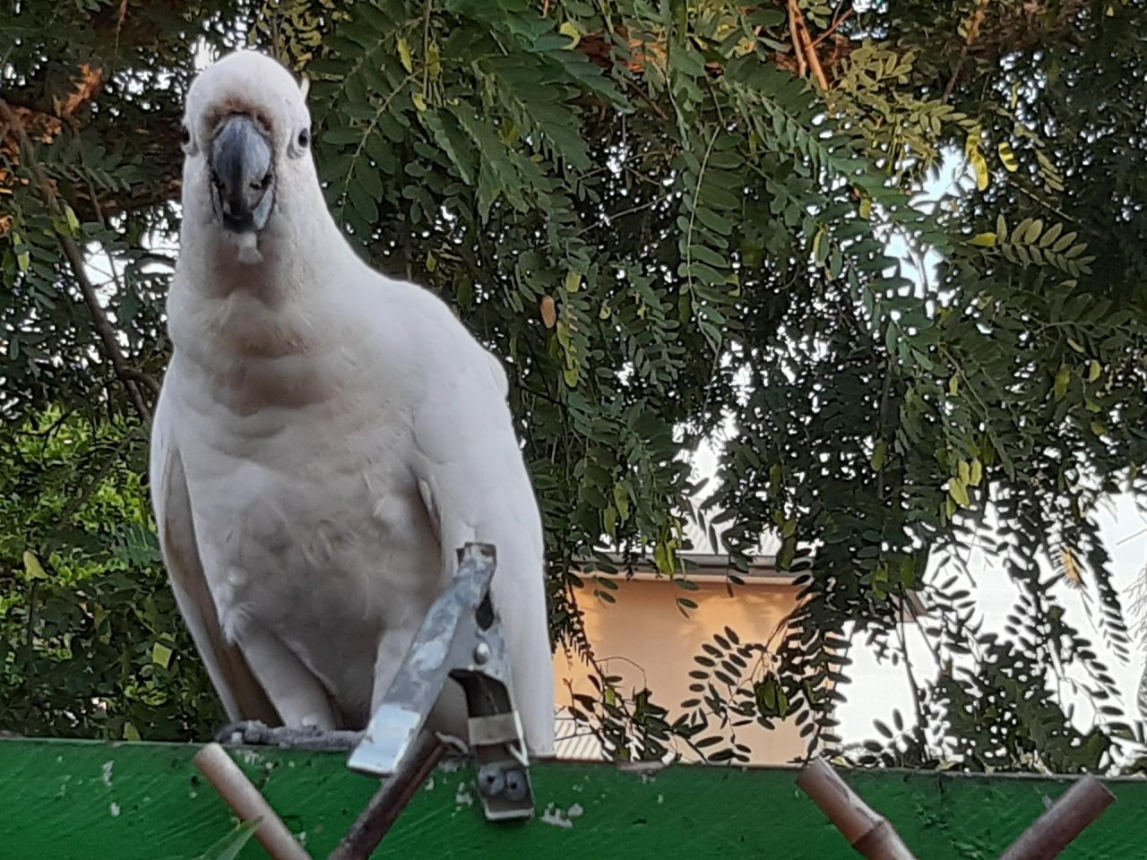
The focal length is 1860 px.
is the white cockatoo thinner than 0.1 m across No.
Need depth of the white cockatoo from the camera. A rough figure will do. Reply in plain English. The camera sees the white cockatoo at a depth of 0.99 m.
